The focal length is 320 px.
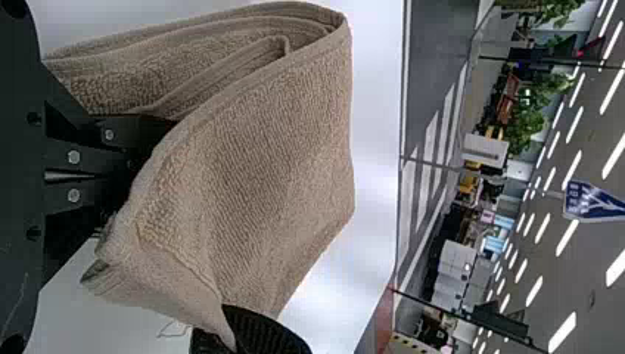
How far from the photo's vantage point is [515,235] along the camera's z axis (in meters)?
4.055

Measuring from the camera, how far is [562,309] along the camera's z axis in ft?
10.222

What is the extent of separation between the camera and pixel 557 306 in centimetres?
317.3

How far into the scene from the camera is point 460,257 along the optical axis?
3.971 metres
